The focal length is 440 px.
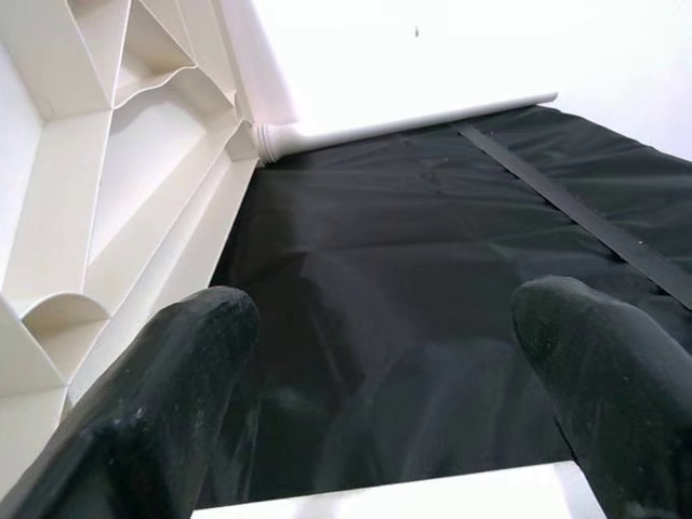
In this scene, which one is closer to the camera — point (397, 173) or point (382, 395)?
point (382, 395)

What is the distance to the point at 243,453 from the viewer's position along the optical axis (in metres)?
0.162

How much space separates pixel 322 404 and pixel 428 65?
0.475 meters

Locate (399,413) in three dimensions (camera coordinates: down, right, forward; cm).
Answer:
(6.4, 2.0, 16.6)

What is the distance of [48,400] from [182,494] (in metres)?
0.101

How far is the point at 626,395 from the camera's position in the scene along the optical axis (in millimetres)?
63

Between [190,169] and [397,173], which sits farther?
[397,173]

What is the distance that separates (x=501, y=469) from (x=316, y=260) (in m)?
0.173

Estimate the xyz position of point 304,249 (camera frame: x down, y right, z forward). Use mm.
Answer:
(2, -30, 299)

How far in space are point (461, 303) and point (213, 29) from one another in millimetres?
373

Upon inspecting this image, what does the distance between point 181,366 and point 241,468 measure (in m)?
0.111

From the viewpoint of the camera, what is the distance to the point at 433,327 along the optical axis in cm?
20.5

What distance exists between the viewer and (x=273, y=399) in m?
0.182

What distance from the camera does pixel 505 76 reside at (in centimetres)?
54.5

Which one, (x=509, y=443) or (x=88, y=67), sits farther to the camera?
(x=88, y=67)

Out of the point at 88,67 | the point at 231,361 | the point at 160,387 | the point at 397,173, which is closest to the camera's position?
the point at 160,387

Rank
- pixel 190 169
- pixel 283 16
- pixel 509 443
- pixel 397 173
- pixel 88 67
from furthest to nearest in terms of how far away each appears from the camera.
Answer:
pixel 283 16
pixel 397 173
pixel 190 169
pixel 88 67
pixel 509 443

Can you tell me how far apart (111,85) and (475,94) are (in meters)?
0.462

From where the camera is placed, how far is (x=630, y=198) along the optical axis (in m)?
0.290

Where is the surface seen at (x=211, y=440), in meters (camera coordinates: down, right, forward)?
(0.034, -0.024, 0.076)

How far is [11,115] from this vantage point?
17.2 centimetres

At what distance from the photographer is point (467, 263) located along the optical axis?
0.820 feet

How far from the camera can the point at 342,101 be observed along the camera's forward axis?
55.1cm
